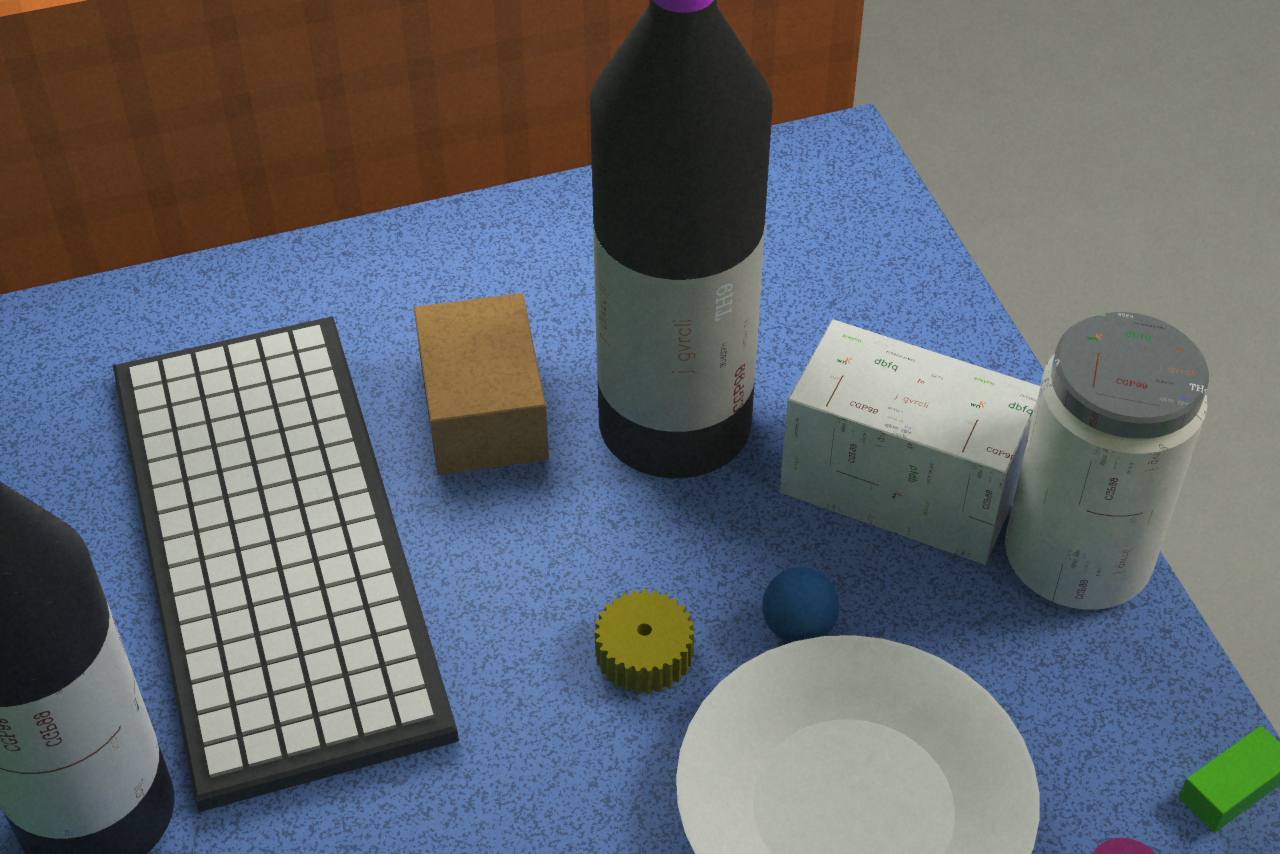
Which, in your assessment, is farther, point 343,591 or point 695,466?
point 695,466

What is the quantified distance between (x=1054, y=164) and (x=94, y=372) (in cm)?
159.3

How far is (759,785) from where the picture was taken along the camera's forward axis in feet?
3.039

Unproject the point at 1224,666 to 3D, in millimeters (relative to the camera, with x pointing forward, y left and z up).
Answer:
(976, -301, -123)

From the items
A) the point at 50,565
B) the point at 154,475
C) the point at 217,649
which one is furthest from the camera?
the point at 154,475

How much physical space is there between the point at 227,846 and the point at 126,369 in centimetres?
31.5

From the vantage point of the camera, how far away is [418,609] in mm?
984

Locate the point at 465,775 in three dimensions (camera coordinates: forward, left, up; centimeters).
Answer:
(93.5, 8.6, -17.2)

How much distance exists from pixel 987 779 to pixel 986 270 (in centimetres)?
144.8

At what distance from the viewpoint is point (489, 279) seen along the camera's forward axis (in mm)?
1164

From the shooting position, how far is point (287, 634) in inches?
38.18

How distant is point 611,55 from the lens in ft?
4.066

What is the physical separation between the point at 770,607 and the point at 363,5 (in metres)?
0.457

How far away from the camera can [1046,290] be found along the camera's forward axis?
89.61 inches

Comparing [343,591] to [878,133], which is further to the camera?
[878,133]

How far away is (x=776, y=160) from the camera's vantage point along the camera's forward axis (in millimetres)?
1236

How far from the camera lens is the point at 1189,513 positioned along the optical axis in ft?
6.731
